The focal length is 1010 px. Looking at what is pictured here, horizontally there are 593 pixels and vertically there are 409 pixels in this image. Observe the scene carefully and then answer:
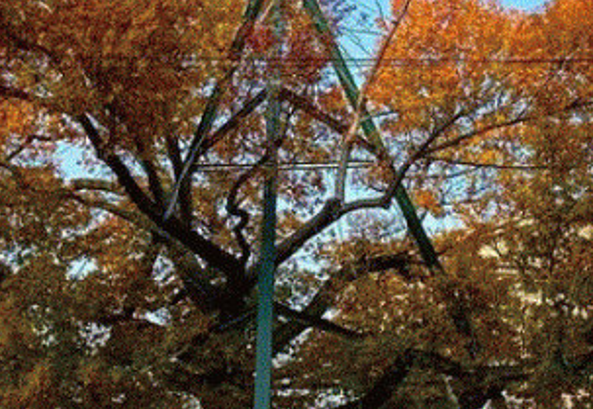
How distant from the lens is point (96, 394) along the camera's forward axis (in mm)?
13968

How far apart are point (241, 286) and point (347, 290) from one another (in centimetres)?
232

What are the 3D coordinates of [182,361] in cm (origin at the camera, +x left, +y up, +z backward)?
(173, -238, -1528)

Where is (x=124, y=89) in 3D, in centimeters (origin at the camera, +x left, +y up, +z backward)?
(218, 145, -1294)

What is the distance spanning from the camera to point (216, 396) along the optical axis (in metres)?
15.9

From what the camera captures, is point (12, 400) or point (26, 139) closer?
point (12, 400)

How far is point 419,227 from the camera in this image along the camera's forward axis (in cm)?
1714

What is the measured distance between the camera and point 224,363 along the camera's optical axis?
53.0ft

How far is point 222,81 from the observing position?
14.6 meters

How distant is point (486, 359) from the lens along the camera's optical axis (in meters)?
17.3

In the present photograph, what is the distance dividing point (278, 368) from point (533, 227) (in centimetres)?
516

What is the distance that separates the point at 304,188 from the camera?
17753 mm

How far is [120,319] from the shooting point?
16464mm

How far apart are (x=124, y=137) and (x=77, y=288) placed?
2.53 m

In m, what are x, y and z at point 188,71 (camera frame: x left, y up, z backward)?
(1.44, 1.77, -13.70)

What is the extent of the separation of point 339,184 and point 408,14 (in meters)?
3.36

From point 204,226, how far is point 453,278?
4.50m

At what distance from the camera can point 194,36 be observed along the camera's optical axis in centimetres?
1366

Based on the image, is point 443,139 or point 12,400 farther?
point 443,139

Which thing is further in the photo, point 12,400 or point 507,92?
point 507,92

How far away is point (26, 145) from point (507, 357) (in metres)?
9.12
